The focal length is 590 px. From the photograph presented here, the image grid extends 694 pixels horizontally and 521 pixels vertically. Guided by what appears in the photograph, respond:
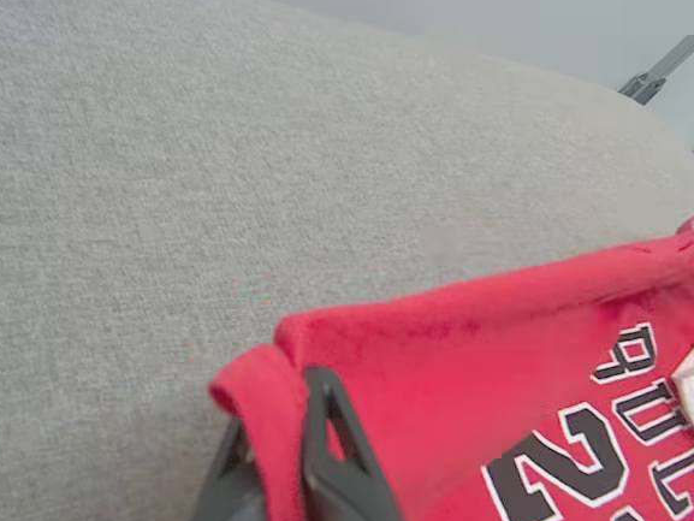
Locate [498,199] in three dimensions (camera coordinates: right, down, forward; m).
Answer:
(0.088, -0.035, 0.359)

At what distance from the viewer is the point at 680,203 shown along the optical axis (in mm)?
520

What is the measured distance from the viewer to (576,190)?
0.43 meters

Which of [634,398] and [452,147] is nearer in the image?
[634,398]

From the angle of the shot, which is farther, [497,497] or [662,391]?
[662,391]

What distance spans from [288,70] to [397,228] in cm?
11.0

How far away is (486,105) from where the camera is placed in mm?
436

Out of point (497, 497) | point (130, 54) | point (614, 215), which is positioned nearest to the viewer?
point (497, 497)

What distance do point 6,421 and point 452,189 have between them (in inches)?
9.94

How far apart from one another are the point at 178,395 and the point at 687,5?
1200 mm

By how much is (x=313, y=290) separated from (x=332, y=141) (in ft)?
0.33

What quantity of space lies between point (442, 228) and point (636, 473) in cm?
14.5

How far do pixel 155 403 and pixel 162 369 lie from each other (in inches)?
0.46

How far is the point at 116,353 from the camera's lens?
0.17 metres

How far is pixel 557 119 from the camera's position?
1.631 feet

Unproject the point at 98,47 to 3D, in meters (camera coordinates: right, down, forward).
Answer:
(-0.107, -0.091, 0.258)

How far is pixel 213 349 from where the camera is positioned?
190mm

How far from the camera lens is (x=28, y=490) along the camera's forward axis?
138 mm

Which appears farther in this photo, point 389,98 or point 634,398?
point 389,98

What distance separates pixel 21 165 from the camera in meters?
0.20

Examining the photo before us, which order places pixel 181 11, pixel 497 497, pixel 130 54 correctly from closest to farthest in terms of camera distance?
pixel 497 497 < pixel 130 54 < pixel 181 11

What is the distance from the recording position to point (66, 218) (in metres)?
0.19

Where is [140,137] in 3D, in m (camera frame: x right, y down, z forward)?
(-0.081, -0.048, 0.232)
